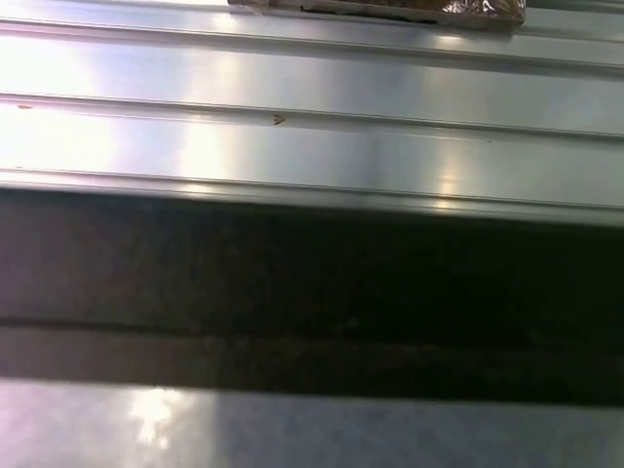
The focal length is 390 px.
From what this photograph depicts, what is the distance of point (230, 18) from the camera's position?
206 millimetres

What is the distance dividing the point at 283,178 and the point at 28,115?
13.7cm

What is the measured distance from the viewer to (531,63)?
0.210m

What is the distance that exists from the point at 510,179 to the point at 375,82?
88 mm

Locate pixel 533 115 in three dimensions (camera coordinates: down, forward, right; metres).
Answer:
(-0.066, 0.207, 0.121)

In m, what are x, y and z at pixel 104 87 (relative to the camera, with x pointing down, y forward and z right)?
(-0.080, 0.202, -0.108)

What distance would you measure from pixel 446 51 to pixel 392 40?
0.030 meters

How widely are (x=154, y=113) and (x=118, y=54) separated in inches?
1.48

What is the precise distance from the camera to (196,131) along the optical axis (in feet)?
0.664

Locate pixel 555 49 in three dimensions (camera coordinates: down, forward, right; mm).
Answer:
(-104, 210, 135)

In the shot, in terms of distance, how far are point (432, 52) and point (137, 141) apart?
165mm

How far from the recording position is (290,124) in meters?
0.206

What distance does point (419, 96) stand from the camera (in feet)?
0.680

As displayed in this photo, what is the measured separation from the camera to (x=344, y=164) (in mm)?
203

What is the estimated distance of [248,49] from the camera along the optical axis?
20.7cm

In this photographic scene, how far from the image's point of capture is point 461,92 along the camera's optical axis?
0.208 metres

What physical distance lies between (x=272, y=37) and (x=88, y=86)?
101mm

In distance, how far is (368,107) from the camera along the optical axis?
0.677 feet
